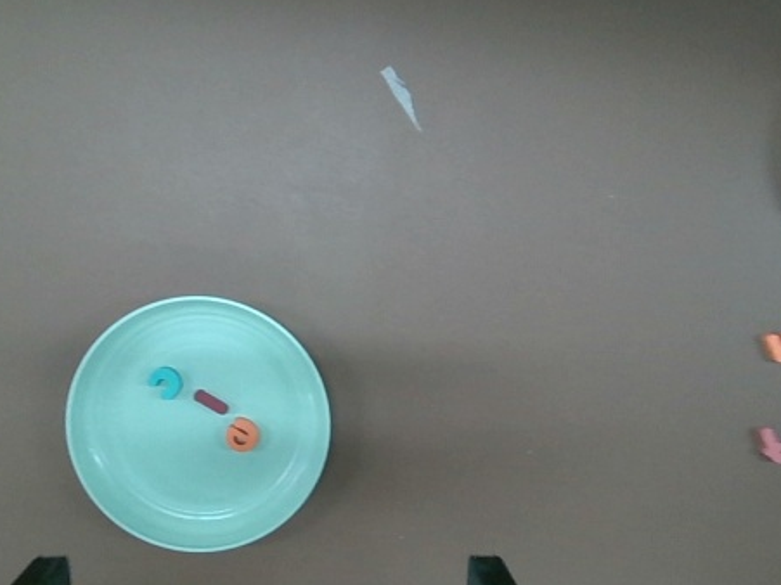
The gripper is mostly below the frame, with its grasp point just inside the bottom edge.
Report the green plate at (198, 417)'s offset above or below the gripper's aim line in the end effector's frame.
0.048 meters down.
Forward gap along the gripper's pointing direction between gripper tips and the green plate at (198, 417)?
About 0.357 meters.
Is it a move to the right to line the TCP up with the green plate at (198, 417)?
Nope.
